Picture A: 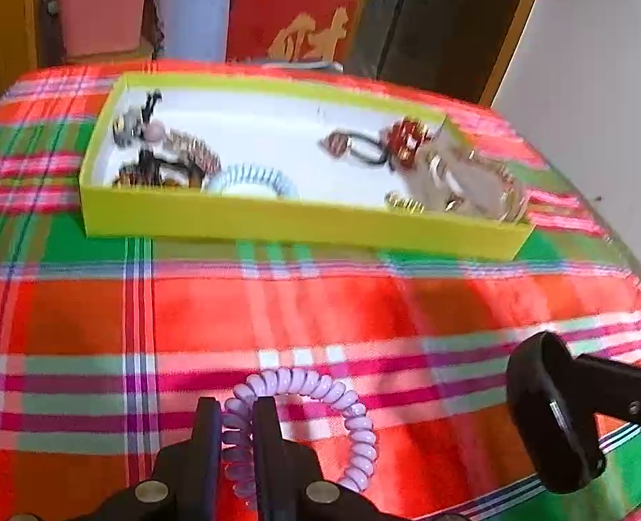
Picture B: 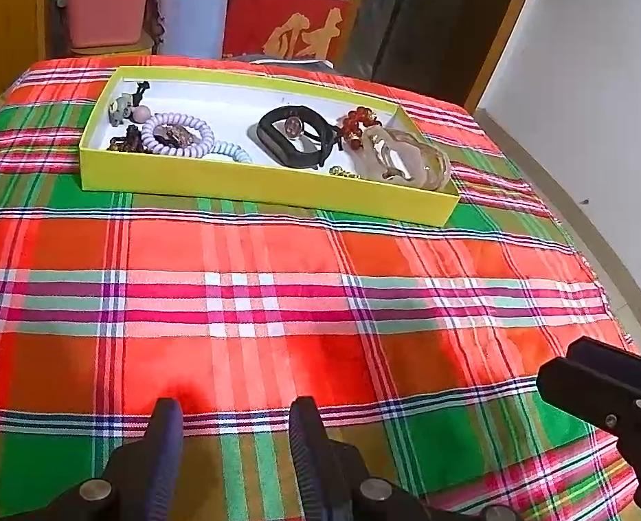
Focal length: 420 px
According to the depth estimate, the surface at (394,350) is 23.9 centimeters from the camera.
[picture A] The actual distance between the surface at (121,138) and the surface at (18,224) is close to 9.3 centimeters.
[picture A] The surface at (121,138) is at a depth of 25.0 centimeters.
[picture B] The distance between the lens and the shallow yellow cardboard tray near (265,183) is 27.7 centimeters.
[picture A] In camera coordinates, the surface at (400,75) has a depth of 195.2 centimeters.
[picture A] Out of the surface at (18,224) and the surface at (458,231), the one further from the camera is the surface at (458,231).
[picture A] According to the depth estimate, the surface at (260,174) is 26.4 centimeters from the camera.
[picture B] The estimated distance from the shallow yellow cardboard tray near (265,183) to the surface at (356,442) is 17.2 centimeters.
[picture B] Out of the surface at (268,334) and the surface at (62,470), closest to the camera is the surface at (62,470).
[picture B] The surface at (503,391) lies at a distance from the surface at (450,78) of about 211.7 centimeters.
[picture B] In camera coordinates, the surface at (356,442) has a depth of 19.2 centimeters.
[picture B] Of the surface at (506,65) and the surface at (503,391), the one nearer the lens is the surface at (503,391).
